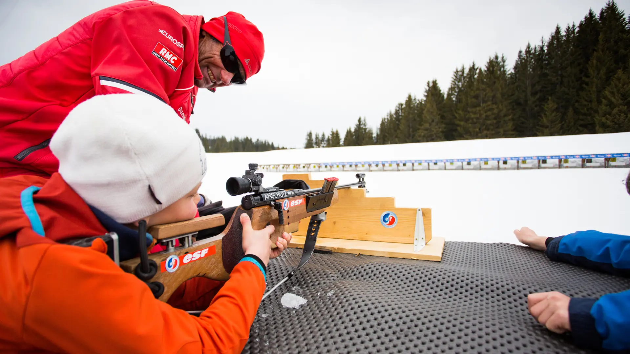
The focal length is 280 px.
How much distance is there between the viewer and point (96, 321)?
0.60 m

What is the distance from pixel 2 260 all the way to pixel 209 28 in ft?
4.76

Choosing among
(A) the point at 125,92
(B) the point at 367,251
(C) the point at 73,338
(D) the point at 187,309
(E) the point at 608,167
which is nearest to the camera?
(C) the point at 73,338

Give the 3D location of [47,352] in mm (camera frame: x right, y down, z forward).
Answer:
(-622, 409, 660)

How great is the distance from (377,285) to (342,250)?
0.73 metres

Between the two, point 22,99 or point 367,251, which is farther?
point 367,251

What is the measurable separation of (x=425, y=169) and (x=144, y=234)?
31.8 feet

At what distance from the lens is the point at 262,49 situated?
185 centimetres

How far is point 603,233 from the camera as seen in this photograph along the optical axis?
1603 millimetres

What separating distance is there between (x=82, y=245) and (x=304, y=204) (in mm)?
1285

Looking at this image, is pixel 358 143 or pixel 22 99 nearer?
pixel 22 99

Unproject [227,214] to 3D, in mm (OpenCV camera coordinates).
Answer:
(-484, 210, 1571)

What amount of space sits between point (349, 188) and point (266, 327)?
152 centimetres

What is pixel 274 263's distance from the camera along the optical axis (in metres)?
2.18

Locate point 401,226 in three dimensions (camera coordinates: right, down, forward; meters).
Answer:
(0.72, 0.41, 2.37)

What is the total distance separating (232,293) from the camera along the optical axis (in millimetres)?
940

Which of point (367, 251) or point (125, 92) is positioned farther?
point (367, 251)

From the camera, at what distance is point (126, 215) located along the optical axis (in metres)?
0.79

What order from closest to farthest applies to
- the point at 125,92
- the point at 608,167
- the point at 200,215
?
the point at 125,92 < the point at 200,215 < the point at 608,167

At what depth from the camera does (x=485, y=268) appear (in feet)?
6.03

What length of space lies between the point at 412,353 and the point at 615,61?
26345mm

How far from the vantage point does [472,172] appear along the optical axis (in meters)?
6.84

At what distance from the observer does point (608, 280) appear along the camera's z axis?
1.51 metres
